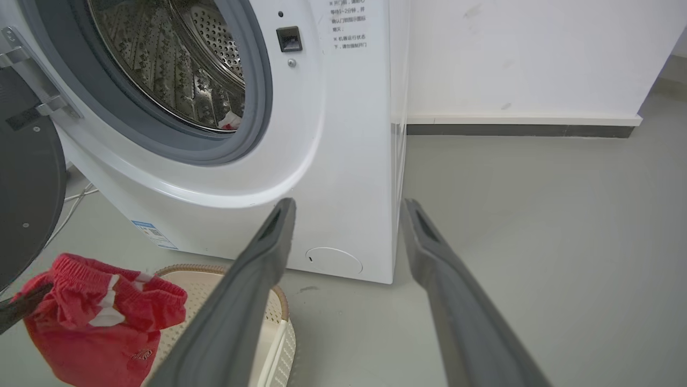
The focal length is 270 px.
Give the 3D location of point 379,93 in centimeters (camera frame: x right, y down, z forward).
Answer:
(3.7, -9.5, 26.0)

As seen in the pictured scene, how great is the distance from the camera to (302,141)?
0.344 metres

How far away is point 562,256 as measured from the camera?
54.9cm

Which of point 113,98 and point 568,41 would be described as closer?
point 113,98

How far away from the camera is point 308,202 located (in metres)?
0.404

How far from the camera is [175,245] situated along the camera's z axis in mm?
651

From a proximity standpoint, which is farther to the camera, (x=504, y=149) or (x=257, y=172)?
(x=504, y=149)

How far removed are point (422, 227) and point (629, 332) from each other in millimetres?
628

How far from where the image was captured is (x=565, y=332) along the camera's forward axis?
0.449 m

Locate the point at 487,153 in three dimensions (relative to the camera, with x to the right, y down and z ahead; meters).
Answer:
(0.455, -0.113, 0.818)

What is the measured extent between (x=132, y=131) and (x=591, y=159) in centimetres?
110.2

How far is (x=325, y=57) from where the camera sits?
0.811ft

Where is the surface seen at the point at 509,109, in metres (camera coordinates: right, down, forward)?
(0.521, -0.248, 0.807)

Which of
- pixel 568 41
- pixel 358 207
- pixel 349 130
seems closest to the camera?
pixel 349 130

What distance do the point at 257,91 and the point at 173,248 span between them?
553 mm

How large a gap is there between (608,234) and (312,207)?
26.26 inches

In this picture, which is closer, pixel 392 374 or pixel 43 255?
pixel 392 374

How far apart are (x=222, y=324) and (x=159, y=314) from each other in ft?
1.074

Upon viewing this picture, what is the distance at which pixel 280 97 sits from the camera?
1.021 feet

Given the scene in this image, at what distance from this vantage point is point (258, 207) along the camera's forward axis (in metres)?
0.441

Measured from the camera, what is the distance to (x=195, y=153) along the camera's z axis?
418 millimetres

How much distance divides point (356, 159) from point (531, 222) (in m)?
0.541

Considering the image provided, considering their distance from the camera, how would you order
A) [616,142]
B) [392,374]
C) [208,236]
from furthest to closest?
[616,142], [208,236], [392,374]
